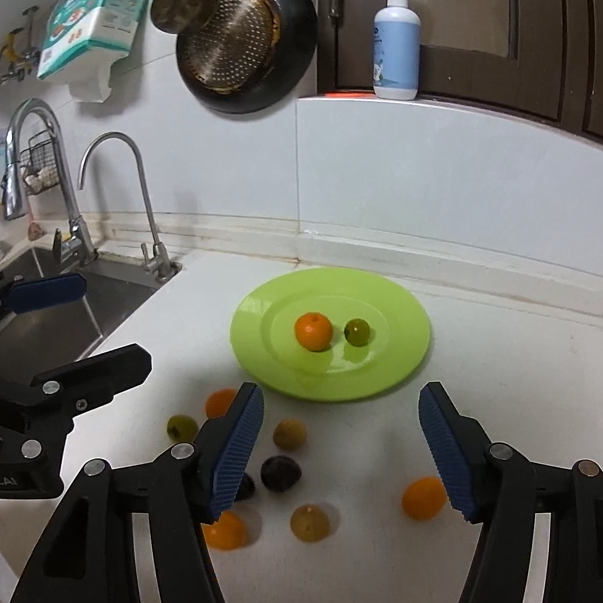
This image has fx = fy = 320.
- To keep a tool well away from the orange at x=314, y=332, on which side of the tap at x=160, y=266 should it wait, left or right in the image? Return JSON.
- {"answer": "left"}
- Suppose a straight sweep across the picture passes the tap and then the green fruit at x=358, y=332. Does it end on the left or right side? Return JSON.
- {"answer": "right"}
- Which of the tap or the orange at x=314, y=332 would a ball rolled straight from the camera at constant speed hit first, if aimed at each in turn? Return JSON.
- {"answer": "the orange"}
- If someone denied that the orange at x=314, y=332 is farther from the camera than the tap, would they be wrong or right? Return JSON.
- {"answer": "right"}
